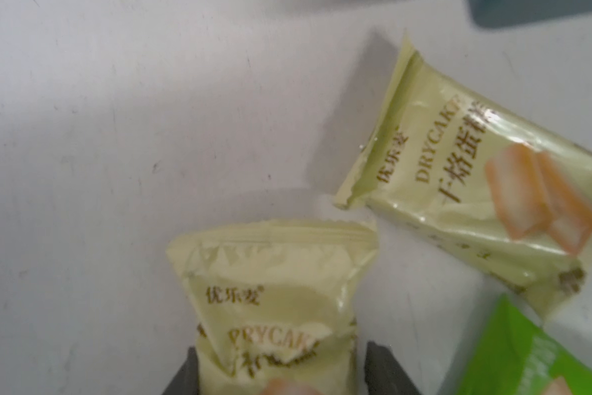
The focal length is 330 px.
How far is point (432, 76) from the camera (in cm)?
10.8
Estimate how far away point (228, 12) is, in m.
0.124
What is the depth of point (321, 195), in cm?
11.4
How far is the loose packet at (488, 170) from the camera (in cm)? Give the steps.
Real size ≈ 4.5 cm
Endpoints: (445, 250), (518, 116)
Apparent size = √((518 − 445)² + (250 − 116)²) = 153 px
Depth = focal length × real size ÷ apparent size = 330 × 4.5 ÷ 153 = 9.7 cm
